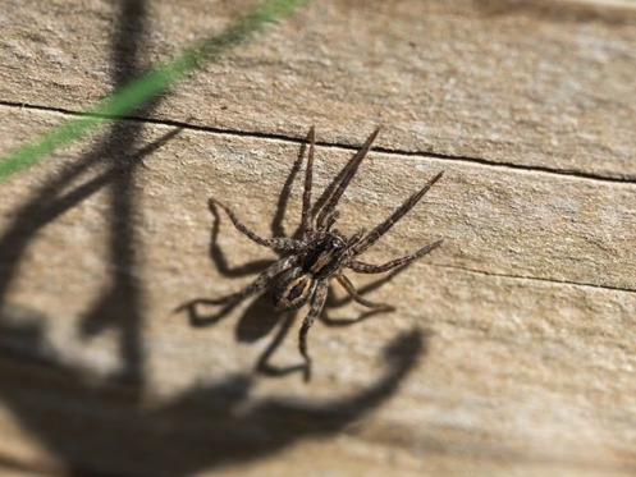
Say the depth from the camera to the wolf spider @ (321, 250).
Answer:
12.1 centimeters
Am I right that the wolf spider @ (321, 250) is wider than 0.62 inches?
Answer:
yes
